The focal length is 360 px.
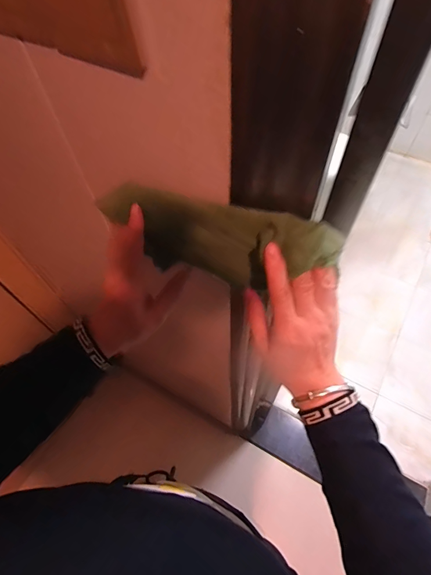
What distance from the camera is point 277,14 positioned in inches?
7.12

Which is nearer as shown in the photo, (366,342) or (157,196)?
(157,196)

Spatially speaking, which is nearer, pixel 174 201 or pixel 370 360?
pixel 174 201

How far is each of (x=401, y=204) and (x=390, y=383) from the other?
2.593 ft

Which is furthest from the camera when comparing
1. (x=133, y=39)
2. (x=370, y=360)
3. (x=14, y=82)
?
(x=370, y=360)

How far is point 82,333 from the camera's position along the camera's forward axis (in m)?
0.362

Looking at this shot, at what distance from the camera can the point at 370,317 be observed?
51.24 inches

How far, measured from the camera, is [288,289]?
299 mm

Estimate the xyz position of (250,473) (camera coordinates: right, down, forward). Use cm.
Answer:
(11.3, 59.9, 115.9)

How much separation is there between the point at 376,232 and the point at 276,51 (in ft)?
4.862

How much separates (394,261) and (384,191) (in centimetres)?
35.9

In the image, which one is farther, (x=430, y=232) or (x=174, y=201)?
(x=430, y=232)

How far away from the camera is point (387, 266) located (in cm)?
144.9

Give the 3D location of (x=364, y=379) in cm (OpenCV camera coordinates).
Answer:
(51.0, 31.5, 123.3)

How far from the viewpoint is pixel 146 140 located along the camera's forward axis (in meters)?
0.339

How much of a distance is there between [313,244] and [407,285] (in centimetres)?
128.8

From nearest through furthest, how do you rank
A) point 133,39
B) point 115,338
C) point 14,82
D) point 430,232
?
1. point 133,39
2. point 115,338
3. point 14,82
4. point 430,232

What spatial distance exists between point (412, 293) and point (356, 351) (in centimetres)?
33.3

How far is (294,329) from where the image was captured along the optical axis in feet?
1.009

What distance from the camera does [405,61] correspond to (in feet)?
0.736

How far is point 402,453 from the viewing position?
1.121 metres

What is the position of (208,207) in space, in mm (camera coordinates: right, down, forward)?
(-6, -68, 306)

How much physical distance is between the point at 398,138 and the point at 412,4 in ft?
5.260
